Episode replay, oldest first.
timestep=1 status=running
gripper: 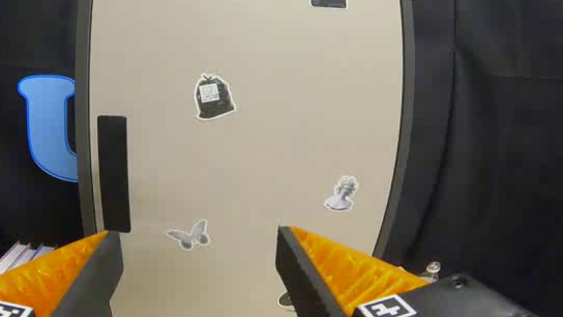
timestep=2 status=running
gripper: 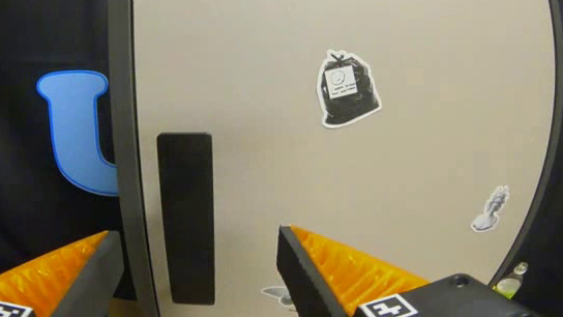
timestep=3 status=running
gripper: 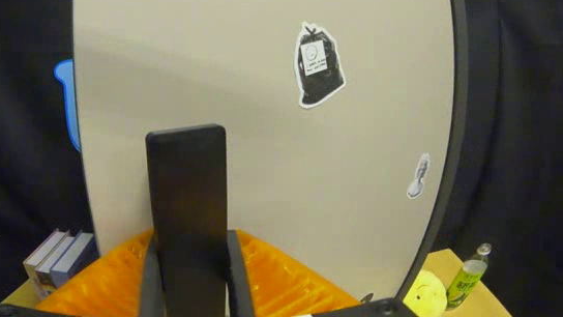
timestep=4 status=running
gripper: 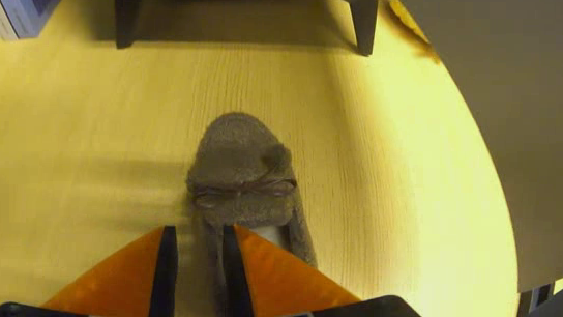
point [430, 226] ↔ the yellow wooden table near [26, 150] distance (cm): 41.6
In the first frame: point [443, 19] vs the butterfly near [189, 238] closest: butterfly near [189, 238]
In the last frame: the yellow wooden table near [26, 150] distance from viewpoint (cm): 28.5
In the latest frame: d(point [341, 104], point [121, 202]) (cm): 25.1
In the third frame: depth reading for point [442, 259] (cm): 83.0
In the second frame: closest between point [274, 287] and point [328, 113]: point [328, 113]
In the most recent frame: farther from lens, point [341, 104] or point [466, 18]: point [341, 104]
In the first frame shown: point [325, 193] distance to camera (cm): 38.8
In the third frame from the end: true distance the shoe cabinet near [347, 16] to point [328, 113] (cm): 7.1
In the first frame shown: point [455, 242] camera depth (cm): 104.7
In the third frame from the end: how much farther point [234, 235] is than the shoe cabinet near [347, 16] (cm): 4.0
